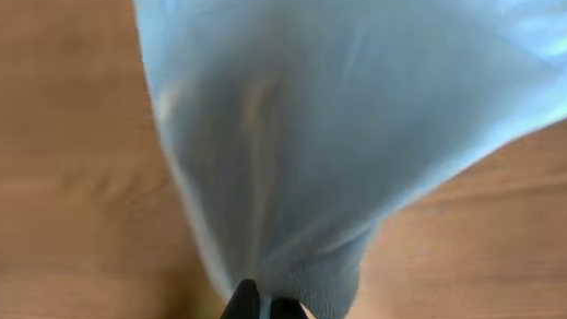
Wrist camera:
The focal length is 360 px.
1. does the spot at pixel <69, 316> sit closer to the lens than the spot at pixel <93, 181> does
Nope.
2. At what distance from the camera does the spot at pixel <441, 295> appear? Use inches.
13.9 inches.
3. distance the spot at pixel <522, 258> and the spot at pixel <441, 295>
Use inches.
3.1 inches.
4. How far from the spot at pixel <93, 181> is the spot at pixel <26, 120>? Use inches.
3.0 inches.
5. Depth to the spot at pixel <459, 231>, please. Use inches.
12.8 inches.
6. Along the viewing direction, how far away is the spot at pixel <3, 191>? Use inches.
13.2 inches.
